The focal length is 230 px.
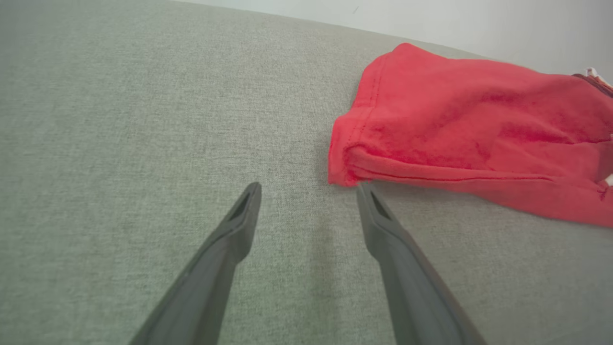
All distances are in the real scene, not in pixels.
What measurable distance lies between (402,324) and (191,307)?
0.056m

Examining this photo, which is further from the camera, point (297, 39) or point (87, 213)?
point (297, 39)

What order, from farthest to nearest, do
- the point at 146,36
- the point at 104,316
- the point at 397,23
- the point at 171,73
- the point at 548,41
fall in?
the point at 548,41, the point at 397,23, the point at 146,36, the point at 171,73, the point at 104,316

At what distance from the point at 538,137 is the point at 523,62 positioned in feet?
2.353

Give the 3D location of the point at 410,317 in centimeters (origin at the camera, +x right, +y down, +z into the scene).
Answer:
(2.6, 3.5, 5.8)

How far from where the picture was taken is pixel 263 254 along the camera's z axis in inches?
4.78

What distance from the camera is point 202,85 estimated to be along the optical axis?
180 mm

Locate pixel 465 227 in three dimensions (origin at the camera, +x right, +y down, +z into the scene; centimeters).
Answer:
(10.9, 3.2, 15.7)

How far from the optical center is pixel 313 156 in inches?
6.34

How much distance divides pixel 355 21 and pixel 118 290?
65.6cm

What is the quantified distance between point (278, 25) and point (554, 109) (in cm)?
32.4

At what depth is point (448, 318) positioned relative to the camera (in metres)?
0.053

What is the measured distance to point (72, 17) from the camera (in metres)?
0.216

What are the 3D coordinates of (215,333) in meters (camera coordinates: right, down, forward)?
(-0.026, 0.044, 0.066)

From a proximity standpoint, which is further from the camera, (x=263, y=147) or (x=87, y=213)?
(x=263, y=147)

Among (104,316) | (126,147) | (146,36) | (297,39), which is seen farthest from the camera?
(297,39)

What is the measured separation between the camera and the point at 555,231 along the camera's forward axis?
0.171 meters

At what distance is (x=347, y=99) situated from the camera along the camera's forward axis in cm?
20.5

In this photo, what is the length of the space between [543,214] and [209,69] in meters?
0.296

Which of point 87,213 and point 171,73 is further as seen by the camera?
point 171,73

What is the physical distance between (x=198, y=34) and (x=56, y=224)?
214 millimetres

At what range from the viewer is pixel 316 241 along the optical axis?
0.130 m

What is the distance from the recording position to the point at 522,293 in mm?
141
